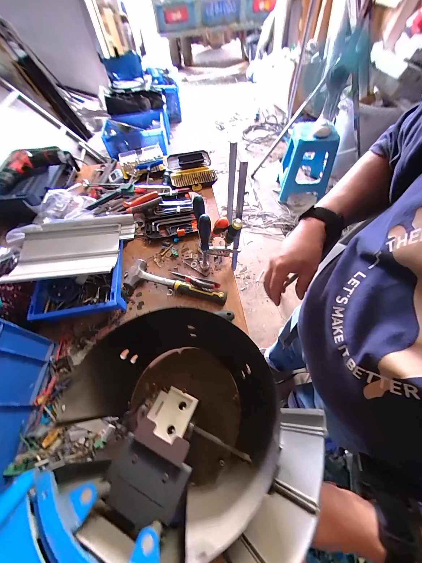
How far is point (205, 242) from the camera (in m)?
0.578
